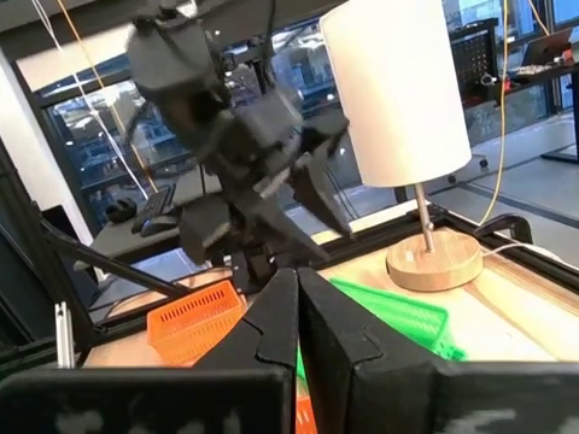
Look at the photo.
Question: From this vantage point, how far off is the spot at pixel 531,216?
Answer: It's about 103.7 inches away.

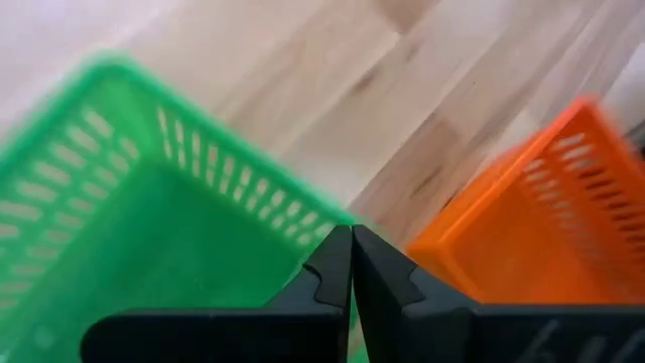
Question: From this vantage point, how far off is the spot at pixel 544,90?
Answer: It's about 9.0 inches away.

